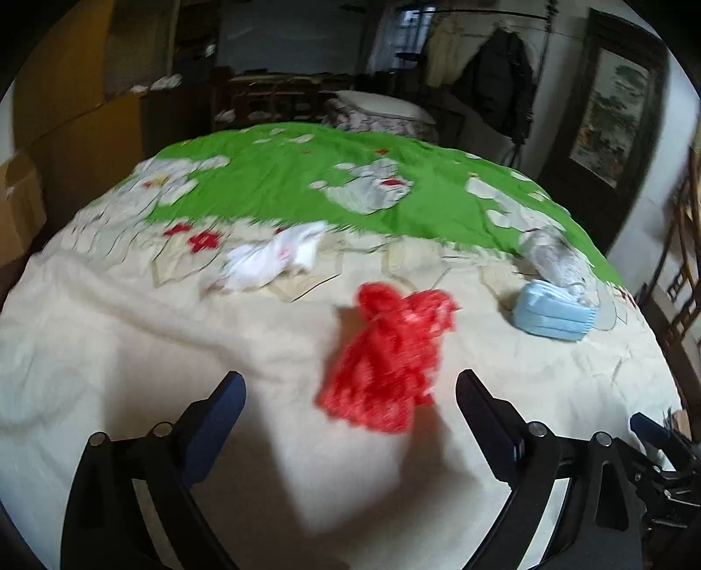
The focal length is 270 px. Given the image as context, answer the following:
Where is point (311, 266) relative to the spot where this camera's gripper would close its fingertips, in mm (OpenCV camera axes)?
(-27, -55, 42)

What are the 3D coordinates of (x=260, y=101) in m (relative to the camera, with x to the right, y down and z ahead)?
(-0.567, -1.202, 1.256)

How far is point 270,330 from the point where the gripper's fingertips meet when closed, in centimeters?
4.7

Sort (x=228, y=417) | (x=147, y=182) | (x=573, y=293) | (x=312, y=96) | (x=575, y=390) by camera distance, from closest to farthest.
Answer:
(x=228, y=417) → (x=575, y=390) → (x=573, y=293) → (x=147, y=182) → (x=312, y=96)

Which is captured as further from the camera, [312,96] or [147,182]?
[312,96]

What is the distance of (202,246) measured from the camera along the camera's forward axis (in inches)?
7.02

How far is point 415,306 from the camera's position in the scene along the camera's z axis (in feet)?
0.375

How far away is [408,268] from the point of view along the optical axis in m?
0.191

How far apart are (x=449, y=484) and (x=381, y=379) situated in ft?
0.200

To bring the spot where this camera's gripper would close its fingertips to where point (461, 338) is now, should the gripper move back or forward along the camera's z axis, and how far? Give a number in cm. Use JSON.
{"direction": "forward", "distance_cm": 2.4}

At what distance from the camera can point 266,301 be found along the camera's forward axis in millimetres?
150

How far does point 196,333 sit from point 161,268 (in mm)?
71

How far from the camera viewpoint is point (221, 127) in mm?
1278

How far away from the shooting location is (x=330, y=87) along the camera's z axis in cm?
290.7

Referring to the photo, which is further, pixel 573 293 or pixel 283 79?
pixel 283 79

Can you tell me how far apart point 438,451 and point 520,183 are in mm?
613

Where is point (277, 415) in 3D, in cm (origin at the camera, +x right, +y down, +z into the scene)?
(-3.3, 5.2, 10.8)

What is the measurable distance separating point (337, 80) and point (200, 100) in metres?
2.594

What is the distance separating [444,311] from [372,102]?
77.89 inches

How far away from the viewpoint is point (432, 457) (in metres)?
0.103

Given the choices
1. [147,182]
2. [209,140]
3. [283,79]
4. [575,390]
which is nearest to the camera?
[575,390]

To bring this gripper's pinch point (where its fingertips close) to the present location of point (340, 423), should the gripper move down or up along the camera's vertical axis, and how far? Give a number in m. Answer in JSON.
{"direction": "down", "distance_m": 0.021}

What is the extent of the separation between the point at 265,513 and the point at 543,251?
281mm

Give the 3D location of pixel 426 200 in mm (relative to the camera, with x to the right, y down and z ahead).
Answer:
(84, -111, 284)

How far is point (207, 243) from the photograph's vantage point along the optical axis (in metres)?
0.182

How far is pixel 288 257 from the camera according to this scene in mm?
155

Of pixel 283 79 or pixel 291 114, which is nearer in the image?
pixel 283 79
